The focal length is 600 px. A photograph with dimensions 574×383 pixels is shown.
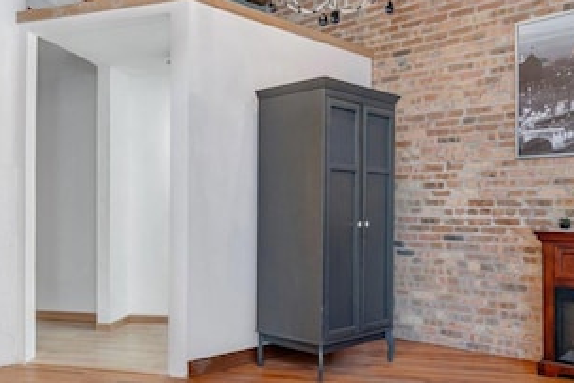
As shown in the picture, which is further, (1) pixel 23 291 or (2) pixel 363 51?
(2) pixel 363 51

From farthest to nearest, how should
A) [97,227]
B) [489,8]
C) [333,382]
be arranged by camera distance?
[97,227], [489,8], [333,382]

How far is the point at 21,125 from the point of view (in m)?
4.74

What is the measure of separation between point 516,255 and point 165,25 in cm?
342

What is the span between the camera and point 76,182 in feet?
22.0

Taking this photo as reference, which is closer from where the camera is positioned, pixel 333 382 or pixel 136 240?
pixel 333 382

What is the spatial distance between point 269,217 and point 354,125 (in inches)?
38.0

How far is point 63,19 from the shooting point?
469 cm

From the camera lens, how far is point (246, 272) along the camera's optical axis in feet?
15.9

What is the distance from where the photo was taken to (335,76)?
225 inches

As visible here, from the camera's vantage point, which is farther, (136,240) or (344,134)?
(136,240)

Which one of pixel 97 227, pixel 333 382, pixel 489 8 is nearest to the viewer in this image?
pixel 333 382

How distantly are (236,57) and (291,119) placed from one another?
69 centimetres

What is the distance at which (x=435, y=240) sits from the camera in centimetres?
566

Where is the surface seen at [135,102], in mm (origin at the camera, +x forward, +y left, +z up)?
(6641, 1700, 979)

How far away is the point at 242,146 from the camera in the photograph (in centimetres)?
484

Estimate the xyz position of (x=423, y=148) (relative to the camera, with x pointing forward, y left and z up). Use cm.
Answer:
(578, -124, 39)

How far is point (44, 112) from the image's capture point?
6879 millimetres

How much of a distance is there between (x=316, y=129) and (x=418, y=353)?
2205 mm

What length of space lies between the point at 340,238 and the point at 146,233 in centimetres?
289

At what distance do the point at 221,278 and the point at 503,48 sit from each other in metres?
3.02

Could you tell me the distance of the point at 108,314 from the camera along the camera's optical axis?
6212 mm

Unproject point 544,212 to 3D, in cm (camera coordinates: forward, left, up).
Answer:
(506, -203, -18)
